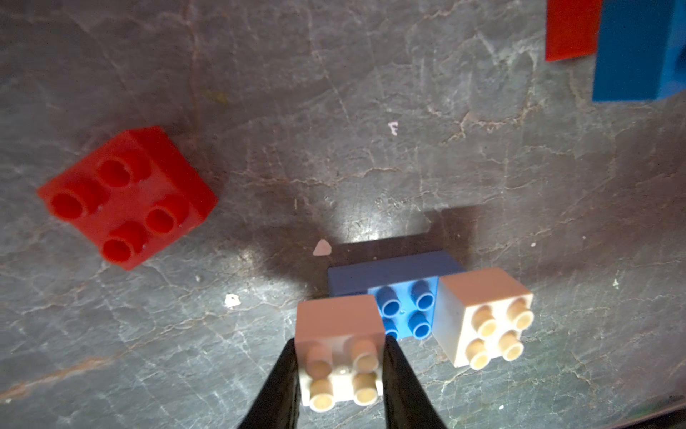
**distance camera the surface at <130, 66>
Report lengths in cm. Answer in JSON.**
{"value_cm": 7.7}

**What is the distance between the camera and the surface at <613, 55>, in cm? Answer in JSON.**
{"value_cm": 8.5}

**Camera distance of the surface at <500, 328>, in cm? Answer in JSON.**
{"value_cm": 10.1}

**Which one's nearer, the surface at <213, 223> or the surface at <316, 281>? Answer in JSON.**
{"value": "surface at <213, 223>"}

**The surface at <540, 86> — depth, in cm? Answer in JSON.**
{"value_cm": 10.9}

